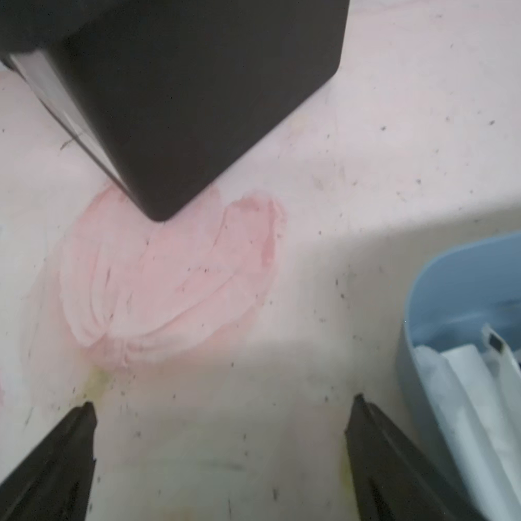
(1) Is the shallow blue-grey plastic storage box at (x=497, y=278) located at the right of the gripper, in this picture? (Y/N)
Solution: Y
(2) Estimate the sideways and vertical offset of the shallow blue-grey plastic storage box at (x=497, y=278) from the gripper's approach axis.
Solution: 88 mm right, 24 mm up
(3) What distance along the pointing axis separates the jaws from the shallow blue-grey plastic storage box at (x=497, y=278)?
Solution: 31 mm
